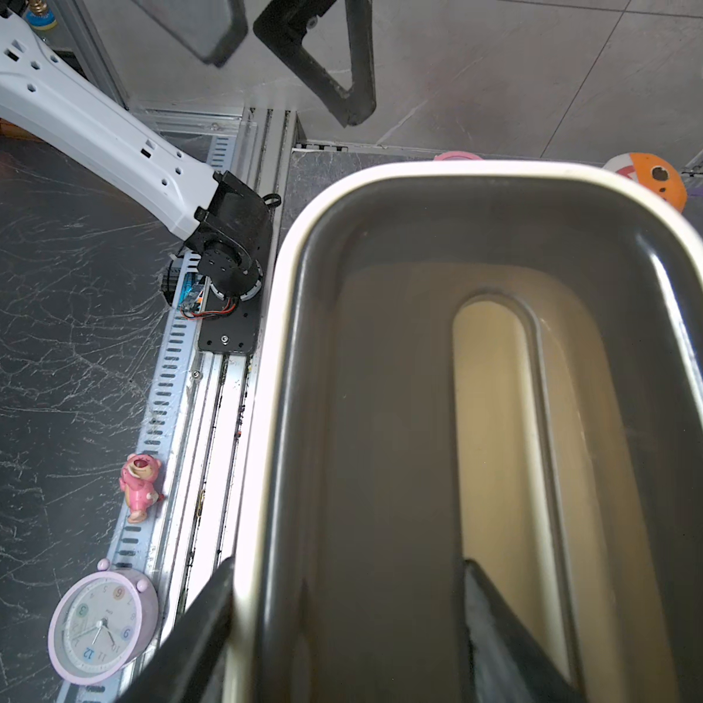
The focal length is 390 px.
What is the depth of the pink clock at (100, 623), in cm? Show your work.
Physical size: about 8.8 cm
Edges: (69, 588), (132, 658)
Size in the image = sqrt((132 - 69)^2 + (658 - 588)^2) = 94 px
Depth = focal length * physical size / size in the image = 390 * 8.8 / 94 = 36.5 cm
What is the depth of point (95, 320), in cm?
50.9
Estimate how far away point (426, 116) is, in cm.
65.6
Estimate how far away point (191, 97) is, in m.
0.651
